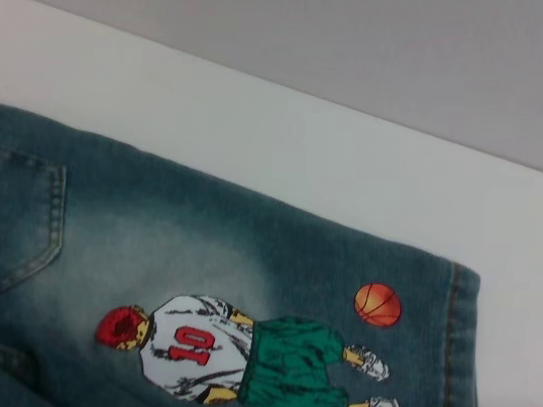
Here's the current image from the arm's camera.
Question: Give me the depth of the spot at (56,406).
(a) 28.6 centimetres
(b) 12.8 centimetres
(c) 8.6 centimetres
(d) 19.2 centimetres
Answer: (a)

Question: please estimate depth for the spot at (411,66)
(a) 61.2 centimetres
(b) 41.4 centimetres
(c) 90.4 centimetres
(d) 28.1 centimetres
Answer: (b)

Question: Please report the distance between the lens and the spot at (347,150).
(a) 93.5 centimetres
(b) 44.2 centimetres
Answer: (b)

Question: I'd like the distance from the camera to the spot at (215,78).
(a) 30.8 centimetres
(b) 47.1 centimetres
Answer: (b)

